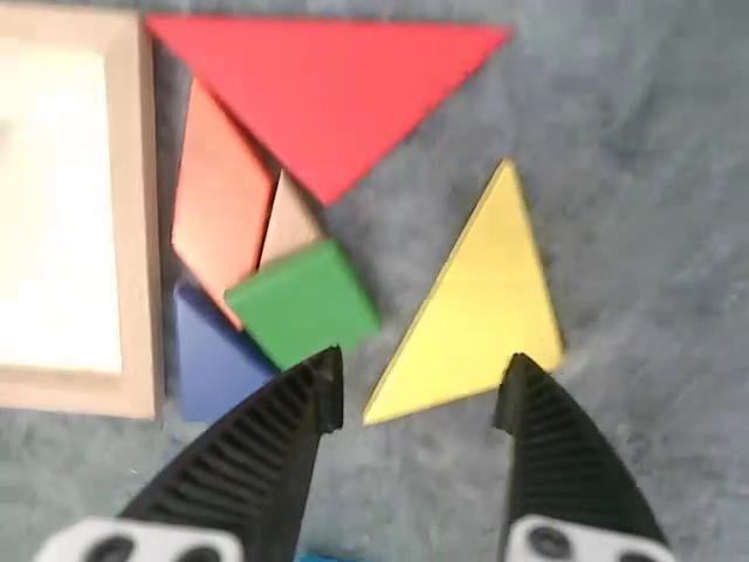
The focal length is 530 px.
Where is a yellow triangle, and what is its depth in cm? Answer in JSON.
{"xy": [487, 310], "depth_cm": 16.8}
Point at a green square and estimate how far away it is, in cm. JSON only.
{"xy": [302, 305], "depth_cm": 16.1}
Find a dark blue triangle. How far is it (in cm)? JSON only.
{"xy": [225, 365], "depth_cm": 17.0}
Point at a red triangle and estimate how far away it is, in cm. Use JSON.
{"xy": [329, 93], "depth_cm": 14.7}
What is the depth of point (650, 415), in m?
0.183
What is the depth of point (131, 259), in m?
0.161
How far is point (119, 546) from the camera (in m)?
0.073
